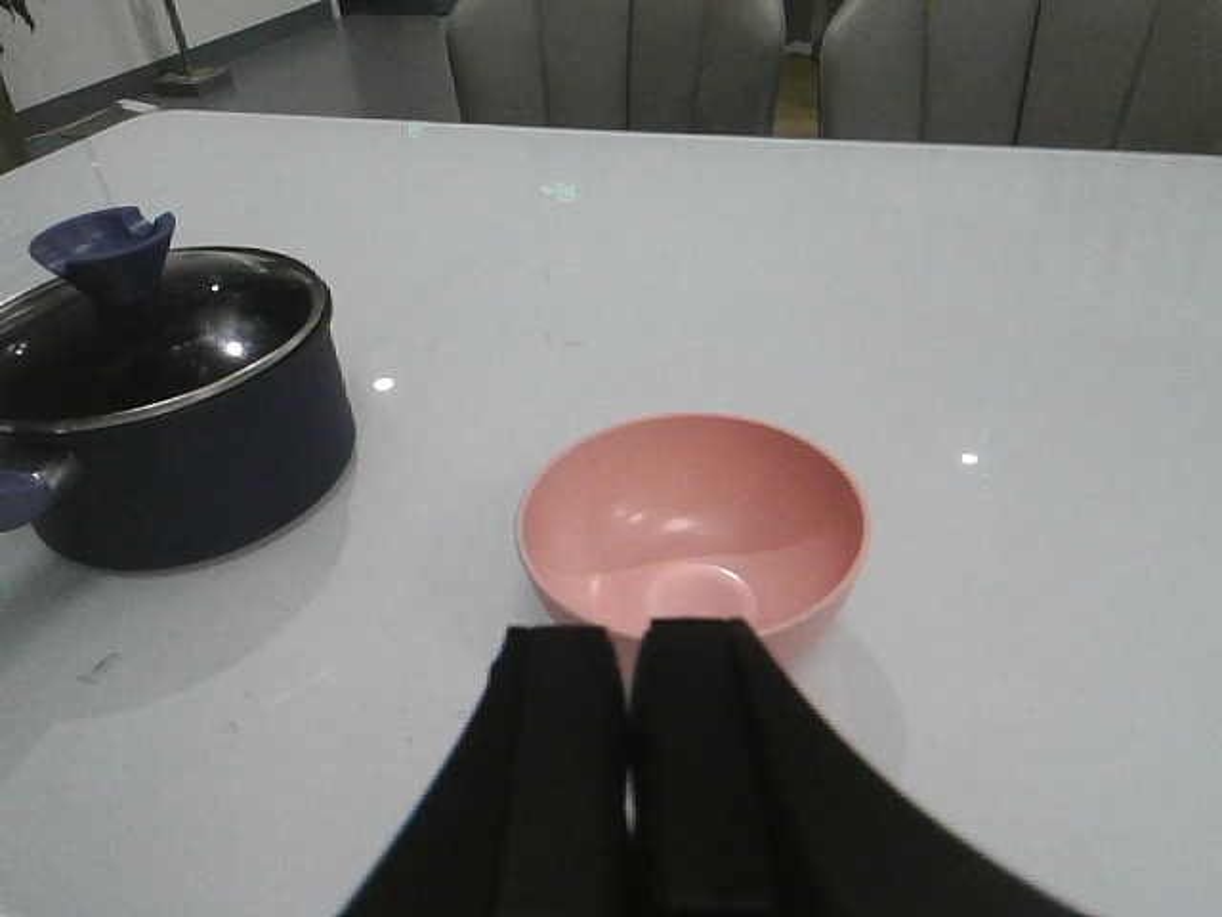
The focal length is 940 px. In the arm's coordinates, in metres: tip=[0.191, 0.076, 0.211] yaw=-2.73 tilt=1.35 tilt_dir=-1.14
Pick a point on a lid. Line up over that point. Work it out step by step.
Lid: at (86, 363)
Spot straight below the gripper: (630, 694)
Gap right in the picture ≈ -0.242 m
Gap up in the picture ≈ 0.286 m
Picture right, in the arm's axes = (cos(yaw), sin(yaw)) = (cos(-2.73), sin(-2.73)) = (-0.916, -0.400)
Picture up, in the arm's axes = (-sin(yaw), cos(yaw)) = (0.400, -0.916)
Move = gap right · picture right + gap up · picture up = -0.242 · (-0.916, -0.400) + 0.286 · (0.400, -0.916) = (0.336, -0.165) m
Target = tip + move = (0.191, 0.076) + (0.336, -0.165) = (0.527, -0.089) m
Length of the move = √(0.336² + (-0.165)²) = 0.374 m
Lined up to begin with (within 0.02 m)? 0.374 ≥ 0.02, so no
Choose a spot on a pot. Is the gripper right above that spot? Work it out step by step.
Pot: at (176, 419)
Spot straight below the gripper: (630, 694)
Gap right in the picture ≈ -0.191 m
Gap up in the picture ≈ 0.248 m
Picture right, in the arm's axes = (cos(yaw), sin(yaw)) = (cos(-2.73), sin(-2.73)) = (-0.916, -0.400)
Picture up, in the arm's axes = (-sin(yaw), cos(yaw)) = (0.400, -0.916)
Move = gap right · picture right + gap up · picture up = -0.191 · (-0.916, -0.400) + 0.248 · (0.400, -0.916) = (0.274, -0.151) m
Target = tip + move = (0.191, 0.076) + (0.274, -0.151) = (0.465, -0.075) m
Length of the move = √(0.274² + (-0.151)²) = 0.313 m
Lined up (within 0.02 m)? 0.313 ≥ 0.02, so no
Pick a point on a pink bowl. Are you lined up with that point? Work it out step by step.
Pink bowl: at (673, 514)
Spot straight below the gripper: (630, 694)
Gap right in the picture ≈ 0.007 m
Gap up in the picture ≈ 0.249 m
Picture right, in the arm's axes = (cos(yaw), sin(yaw)) = (cos(-2.73), sin(-2.73)) = (-0.916, -0.400)
Picture up, in the arm's axes = (-sin(yaw), cos(yaw)) = (0.400, -0.916)
Move = gap right · picture right + gap up · picture up = 0.007 · (-0.916, -0.400) + 0.249 · (0.400, -0.916) = (0.093, -0.231) m
Target = tip + move = (0.191, 0.076) + (0.093, -0.231) = (0.284, -0.155) m
Length of the move = √(0.093² + (-0.231)²) = 0.249 m
Lined up (within 0.02 m)? 0.249 ≥ 0.02, so no
